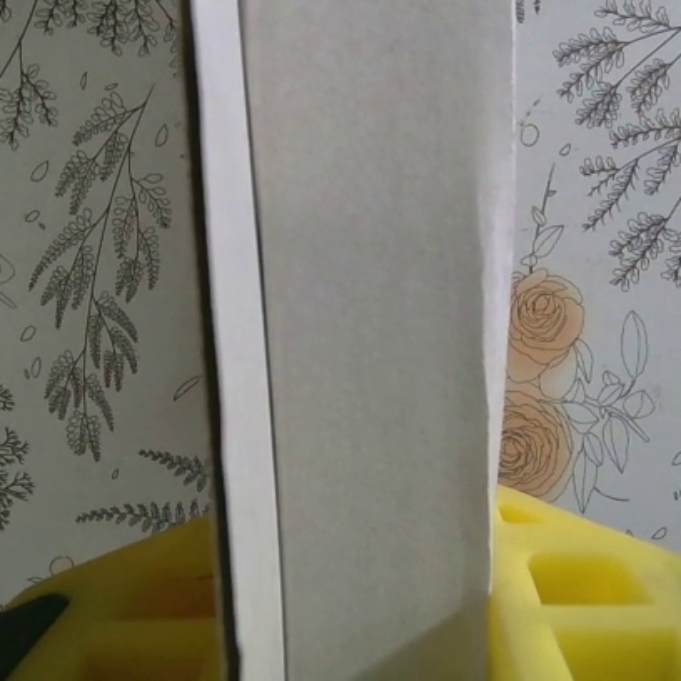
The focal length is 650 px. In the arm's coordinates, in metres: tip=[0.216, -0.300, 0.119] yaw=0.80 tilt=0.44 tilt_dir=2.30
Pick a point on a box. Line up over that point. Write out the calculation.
Box: at (364, 264)
Spot straight below the gripper: (382, 519)
Error right in the image: about -0.002 m
Error up in the image: about 0.035 m
Image right, in the arm's axes = (cos(yaw), sin(yaw)) = (cos(0.80), sin(0.80)) = (0.697, 0.717)
Image up, in the arm's axes = (-sin(yaw), cos(yaw)) = (-0.717, 0.697)
Move = error right * image right + error up * image up = -0.002 * (0.697, 0.717) + 0.035 * (-0.717, 0.697) = (-0.026, 0.023) m
New position = tip + move = (0.216, -0.300) + (-0.026, 0.023) = (0.190, -0.277) m
Distance to move = sqrt((-0.026)^2 + 0.023^2) = 0.035 m
Already lined up (within 0.02 m)? 0.035 >= 0.02, so no
